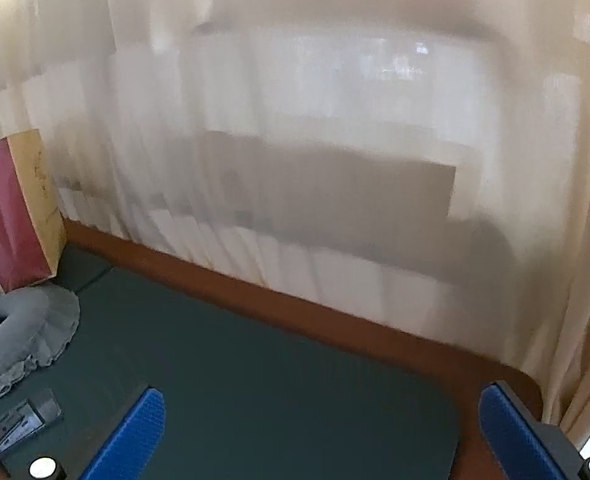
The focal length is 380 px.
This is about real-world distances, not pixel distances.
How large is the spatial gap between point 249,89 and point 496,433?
0.575 m

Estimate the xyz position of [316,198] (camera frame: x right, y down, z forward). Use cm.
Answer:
(3.3, -6.6, 61.2)

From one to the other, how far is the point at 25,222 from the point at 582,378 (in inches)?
40.35

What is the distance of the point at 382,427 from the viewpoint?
470 millimetres

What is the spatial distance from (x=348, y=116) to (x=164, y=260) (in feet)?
1.845

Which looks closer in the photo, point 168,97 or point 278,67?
point 278,67

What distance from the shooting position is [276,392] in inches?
20.97

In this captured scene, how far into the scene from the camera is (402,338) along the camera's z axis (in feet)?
2.093

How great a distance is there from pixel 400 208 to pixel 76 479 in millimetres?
537

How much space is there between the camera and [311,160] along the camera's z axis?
582mm

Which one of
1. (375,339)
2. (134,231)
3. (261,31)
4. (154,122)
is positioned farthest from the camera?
(134,231)

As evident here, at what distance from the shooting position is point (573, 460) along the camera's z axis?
0.199ft

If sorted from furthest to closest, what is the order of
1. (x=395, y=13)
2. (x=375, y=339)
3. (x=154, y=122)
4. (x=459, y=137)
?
(x=154, y=122)
(x=375, y=339)
(x=459, y=137)
(x=395, y=13)

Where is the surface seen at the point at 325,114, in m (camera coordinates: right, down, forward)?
(0.042, -0.181, 0.530)

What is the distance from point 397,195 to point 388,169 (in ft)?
0.136

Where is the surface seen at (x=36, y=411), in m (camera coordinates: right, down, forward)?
(-0.425, 0.257, 0.465)

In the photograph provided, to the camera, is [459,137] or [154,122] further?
[154,122]

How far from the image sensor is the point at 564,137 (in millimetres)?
376

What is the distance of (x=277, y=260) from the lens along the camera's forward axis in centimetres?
72.5

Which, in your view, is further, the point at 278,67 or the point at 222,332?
the point at 222,332

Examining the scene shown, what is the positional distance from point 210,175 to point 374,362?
0.441 m

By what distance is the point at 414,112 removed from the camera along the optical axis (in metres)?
0.469

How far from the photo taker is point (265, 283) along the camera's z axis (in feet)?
2.537
